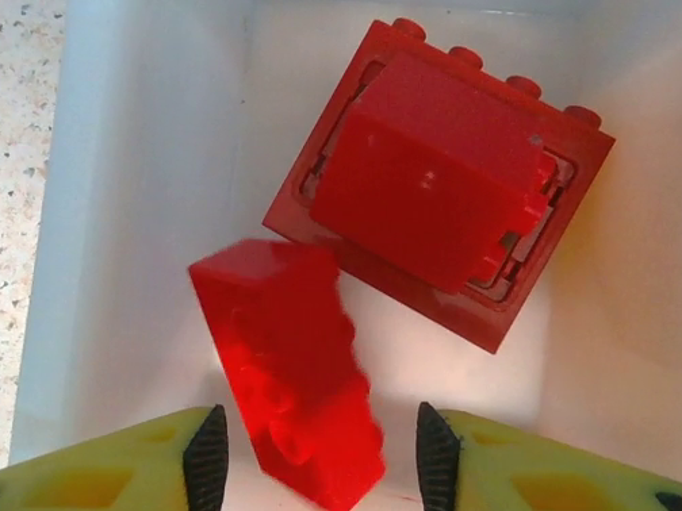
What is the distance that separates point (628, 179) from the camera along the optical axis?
11.5 centimetres

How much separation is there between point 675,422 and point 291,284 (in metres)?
0.07

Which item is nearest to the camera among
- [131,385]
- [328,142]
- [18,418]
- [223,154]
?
[18,418]

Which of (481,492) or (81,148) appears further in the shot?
(81,148)

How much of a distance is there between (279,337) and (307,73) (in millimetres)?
87

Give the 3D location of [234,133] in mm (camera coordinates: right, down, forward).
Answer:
(-32, -37, 158)

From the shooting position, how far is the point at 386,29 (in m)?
0.12

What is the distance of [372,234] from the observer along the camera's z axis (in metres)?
0.12

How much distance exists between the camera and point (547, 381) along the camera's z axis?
0.15m

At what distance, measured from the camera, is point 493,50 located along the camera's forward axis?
0.16m

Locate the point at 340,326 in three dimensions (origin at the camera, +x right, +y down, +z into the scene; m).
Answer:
(0.000, 0.016, 0.119)

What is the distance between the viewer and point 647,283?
0.10m

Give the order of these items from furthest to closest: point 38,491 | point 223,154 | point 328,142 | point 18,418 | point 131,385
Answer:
point 223,154, point 328,142, point 131,385, point 18,418, point 38,491

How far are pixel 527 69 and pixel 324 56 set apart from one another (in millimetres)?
60

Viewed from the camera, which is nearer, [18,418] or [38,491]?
[38,491]

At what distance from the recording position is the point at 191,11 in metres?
0.11

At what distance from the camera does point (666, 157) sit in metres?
0.10

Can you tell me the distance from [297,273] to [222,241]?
4.9cm

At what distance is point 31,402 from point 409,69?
97 mm

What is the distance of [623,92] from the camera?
121 millimetres

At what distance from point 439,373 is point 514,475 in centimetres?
8.8

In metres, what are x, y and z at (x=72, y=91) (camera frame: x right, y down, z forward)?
(-0.045, -0.028, 0.086)

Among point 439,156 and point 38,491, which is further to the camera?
point 439,156
